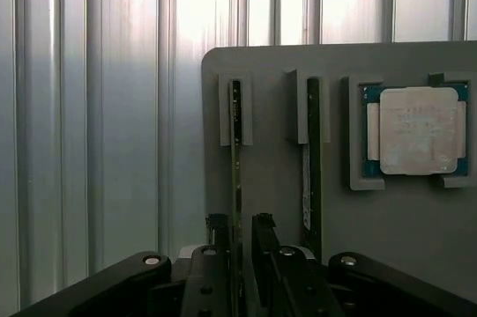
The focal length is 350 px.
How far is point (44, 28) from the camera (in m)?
0.191
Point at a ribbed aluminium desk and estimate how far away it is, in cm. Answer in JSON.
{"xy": [69, 124], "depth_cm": 19.2}
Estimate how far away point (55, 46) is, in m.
0.191
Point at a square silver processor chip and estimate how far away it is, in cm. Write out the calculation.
Location: (420, 130)
Edge pixels: (418, 87), (418, 174)
Span in pixels = 174 - 87 = 87 px
Actual span ≈ 4.3 cm
Depth = focal length · actual span / span in pixels = 350 · 4.3 / 87 = 17.3 cm
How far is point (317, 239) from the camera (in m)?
0.162
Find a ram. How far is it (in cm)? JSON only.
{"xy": [235, 158], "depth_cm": 16.5}
